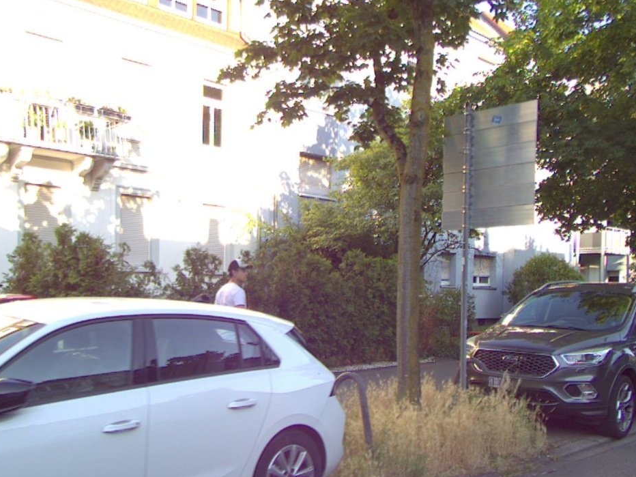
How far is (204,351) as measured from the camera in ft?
15.5

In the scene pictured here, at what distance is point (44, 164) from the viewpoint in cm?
1580

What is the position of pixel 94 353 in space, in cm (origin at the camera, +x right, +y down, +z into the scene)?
(-148, 73, 429)

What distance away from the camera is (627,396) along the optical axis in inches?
310

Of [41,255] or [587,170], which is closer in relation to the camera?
[41,255]

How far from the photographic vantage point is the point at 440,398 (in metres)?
7.08

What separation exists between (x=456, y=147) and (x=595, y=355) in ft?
8.60

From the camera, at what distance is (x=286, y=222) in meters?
19.9

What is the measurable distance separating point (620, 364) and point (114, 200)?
12.7 meters

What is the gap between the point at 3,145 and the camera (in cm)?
1431

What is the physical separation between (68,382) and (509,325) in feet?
19.3

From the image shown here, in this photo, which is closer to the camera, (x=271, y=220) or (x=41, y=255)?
(x=41, y=255)

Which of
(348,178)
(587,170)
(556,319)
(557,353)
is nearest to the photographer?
(557,353)

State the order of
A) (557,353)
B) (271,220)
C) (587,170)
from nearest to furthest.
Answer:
(557,353) → (587,170) → (271,220)

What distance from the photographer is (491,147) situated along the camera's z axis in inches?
295

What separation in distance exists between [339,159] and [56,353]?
15.8 m

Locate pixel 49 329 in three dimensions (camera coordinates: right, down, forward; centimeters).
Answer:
(-142, 46, 341)

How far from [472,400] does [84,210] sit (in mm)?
12411

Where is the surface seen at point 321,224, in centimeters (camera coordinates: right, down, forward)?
(3, -35, 1802)

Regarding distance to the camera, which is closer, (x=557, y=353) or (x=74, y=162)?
(x=557, y=353)

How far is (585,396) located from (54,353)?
5543mm

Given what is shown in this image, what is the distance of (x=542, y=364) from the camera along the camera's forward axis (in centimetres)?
775

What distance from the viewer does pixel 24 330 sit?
11.0 feet
